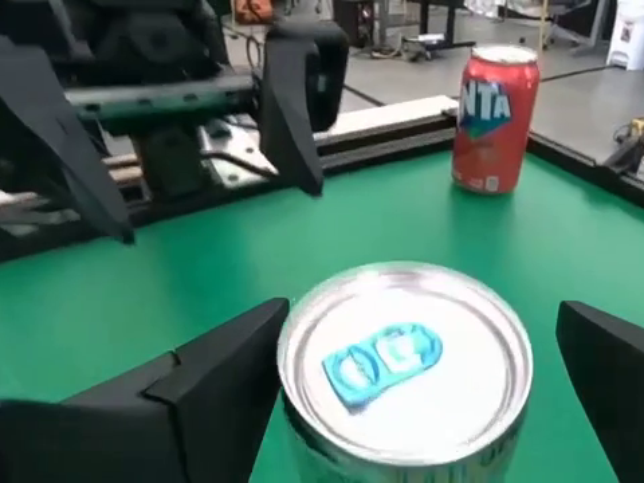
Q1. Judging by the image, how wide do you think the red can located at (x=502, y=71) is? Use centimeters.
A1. 6.1 cm

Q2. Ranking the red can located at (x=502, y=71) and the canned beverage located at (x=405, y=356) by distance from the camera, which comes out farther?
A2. the red can

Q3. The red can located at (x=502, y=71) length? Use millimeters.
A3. 127 mm

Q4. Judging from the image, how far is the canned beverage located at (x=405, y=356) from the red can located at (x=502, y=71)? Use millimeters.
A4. 324 mm

